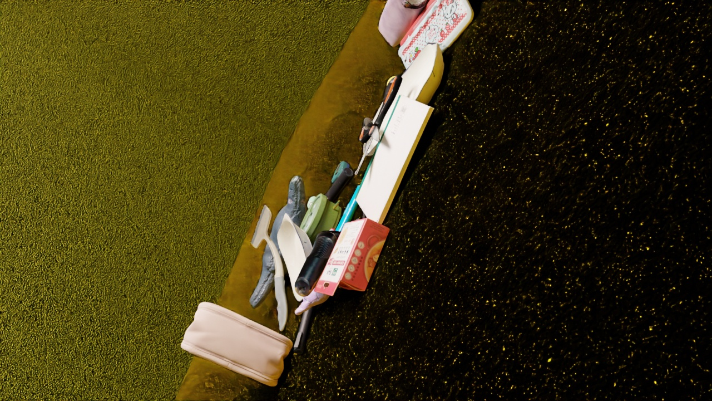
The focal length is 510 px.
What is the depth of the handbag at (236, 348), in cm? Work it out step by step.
Edges: (188, 327), (284, 366)
True span ~ 20.5 cm
Apparent span = sqrt((284 - 188)**2 + (366 - 327)**2) = 104 px
Distance from the camera = focal length * true span / apparent span = 510 * 20.5 / 104 = 100.5 cm
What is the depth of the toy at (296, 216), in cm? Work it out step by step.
Edges: (303, 183), (252, 306)
True span ~ 33.4 cm
Apparent span = sqrt((303 - 252)**2 + (306 - 183)**2) = 133 px
Distance from the camera = focal length * true span / apparent span = 510 * 33.4 / 133 = 128.1 cm
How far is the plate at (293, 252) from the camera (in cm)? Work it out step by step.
Edges: (279, 228), (302, 299)
True span ~ 15.6 cm
Apparent span = sqrt((302 - 279)**2 + (299 - 228)**2) = 75 px
Distance from the camera = focal length * true span / apparent span = 510 * 15.6 / 75 = 106.1 cm
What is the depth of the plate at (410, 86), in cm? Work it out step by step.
Edges: (438, 44), (363, 155)
True span ~ 25.4 cm
Apparent span = sqrt((438 - 363)**2 + (155 - 44)**2) = 134 px
Distance from the camera = focal length * true span / apparent span = 510 * 25.4 / 134 = 96.7 cm
